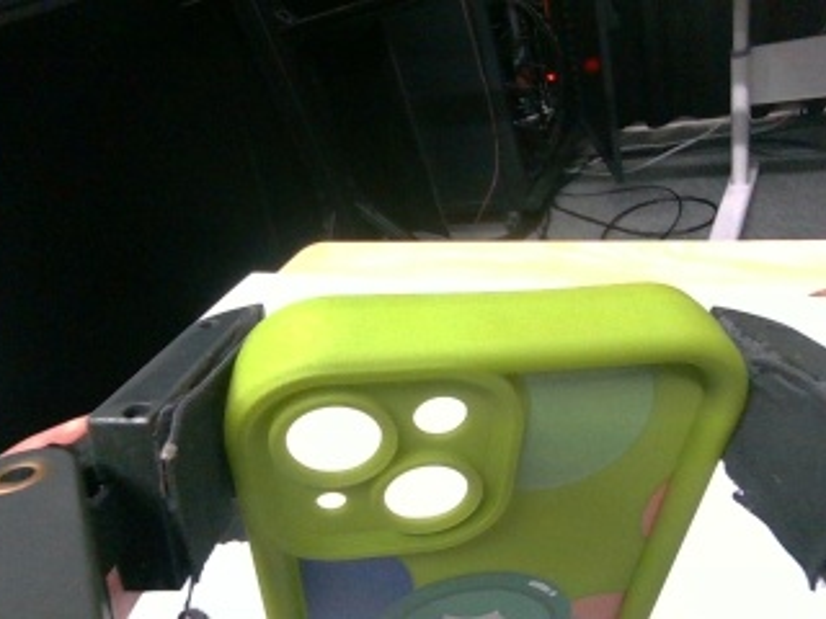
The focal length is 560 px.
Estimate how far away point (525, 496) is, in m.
0.084
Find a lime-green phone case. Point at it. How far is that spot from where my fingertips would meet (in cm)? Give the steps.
Where the fingertips would meet: at (469, 340), depth ≈ 11.2 cm
Lime-green phone case: at (476, 434), depth ≈ 7.6 cm
Forward = object depth - fingertip depth = 7.6 - 11.2 = -3.6 cm
Right of the fingertips ≈ -0.2 cm
Down from the fingertips ≈ 1.1 cm
Straight-line distance = √(forward² + right² + down²) = √((-3.6)² + (-0.2)² + 1.1²) = 3.8 cm
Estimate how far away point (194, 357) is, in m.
0.076
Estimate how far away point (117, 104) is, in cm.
113.8
